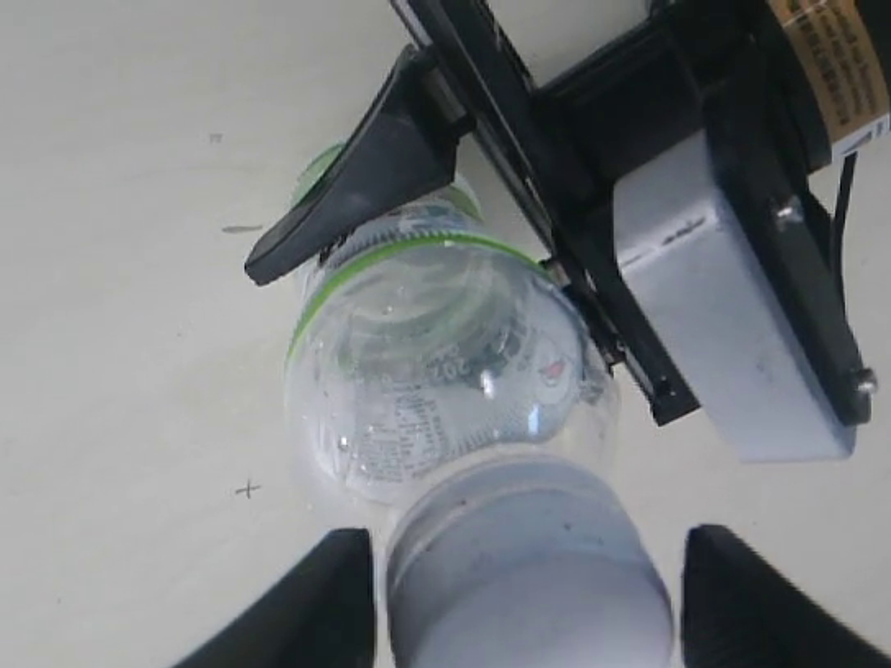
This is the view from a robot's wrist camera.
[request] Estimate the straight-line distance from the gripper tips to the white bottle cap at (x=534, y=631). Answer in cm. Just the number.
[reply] 0.9
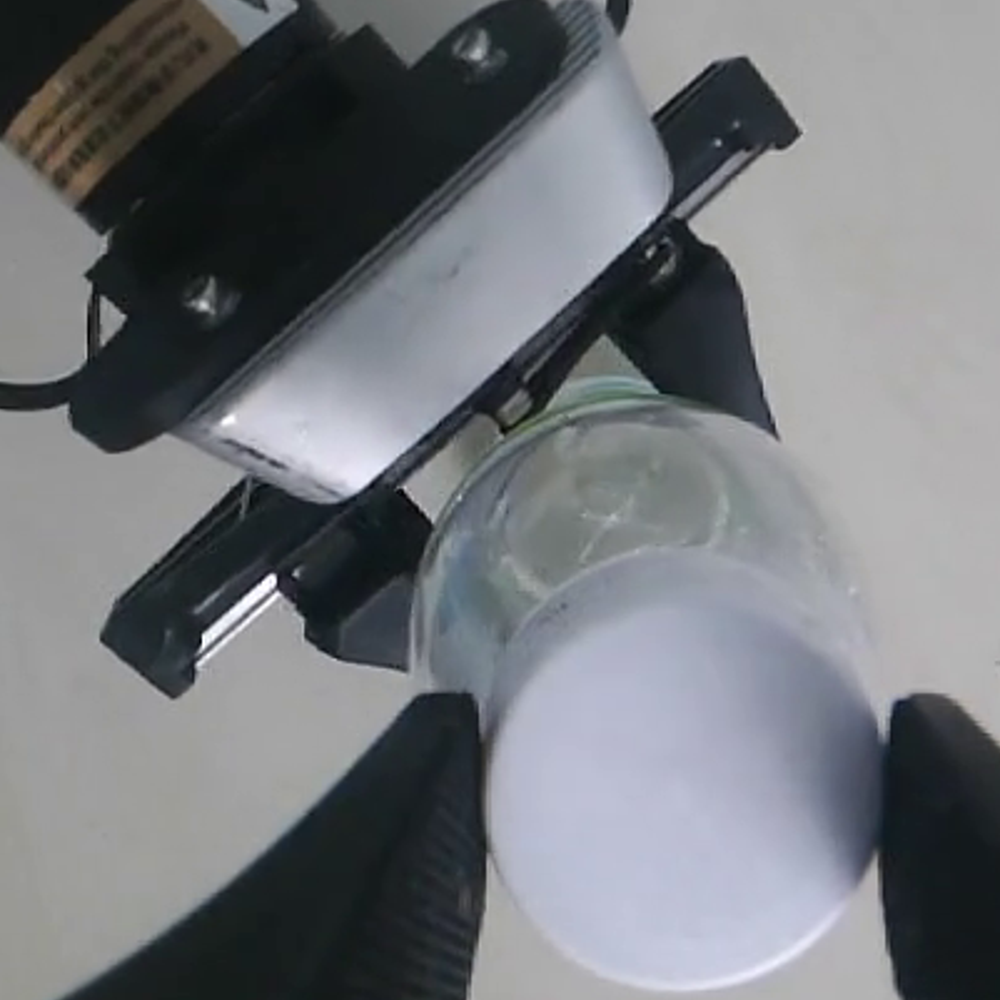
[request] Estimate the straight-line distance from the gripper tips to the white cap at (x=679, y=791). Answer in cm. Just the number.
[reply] 2.3
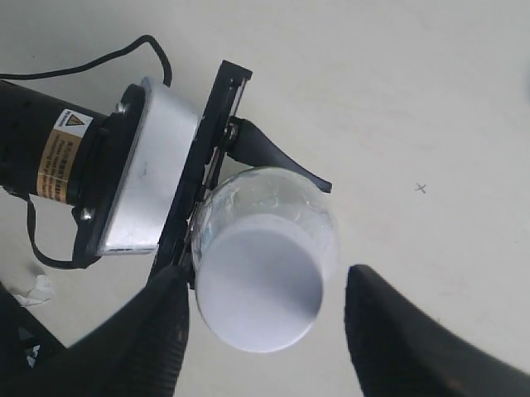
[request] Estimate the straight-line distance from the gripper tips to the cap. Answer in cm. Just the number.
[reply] 0.5
